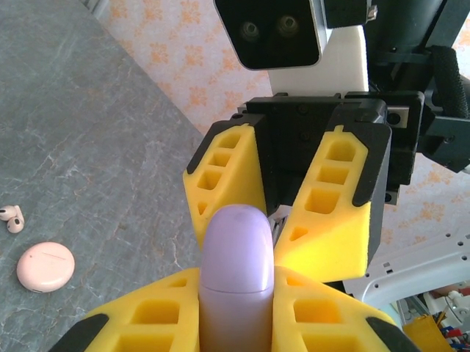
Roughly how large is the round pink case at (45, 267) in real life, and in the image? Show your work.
True span ≈ 4.9 cm
Opposite edges: (45, 242), (45, 292)
Apparent span = 292 − 242 = 50 px
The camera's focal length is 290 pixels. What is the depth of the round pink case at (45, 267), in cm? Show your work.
Depth = focal length × true span ÷ apparent span = 290 × 4.9 ÷ 50 = 28.4 cm
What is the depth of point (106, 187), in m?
0.41
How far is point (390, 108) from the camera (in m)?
0.14
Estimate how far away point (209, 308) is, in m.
0.07
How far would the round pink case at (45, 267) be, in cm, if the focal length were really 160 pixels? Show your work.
Depth = focal length × true span ÷ apparent span = 160 × 4.9 ÷ 50 = 15.7 cm
